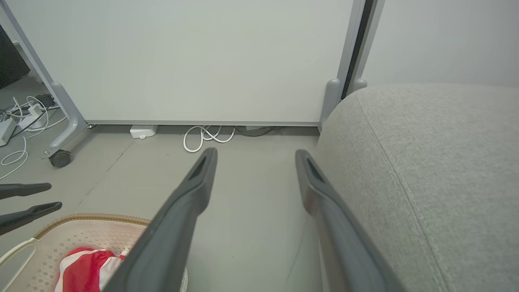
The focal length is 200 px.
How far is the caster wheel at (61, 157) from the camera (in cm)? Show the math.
Real size ≈ 6.9 cm
Edge pixels: (53, 165), (69, 151)
Size in the image = √((69 − 53)² + (165 − 151)²) = 21 px
Distance = focal length × real size ÷ size in the image = 200 × 6.9 ÷ 21 = 65.7 cm
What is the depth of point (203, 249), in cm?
47.9
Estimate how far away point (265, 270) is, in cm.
44.1
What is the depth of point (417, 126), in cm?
23.5
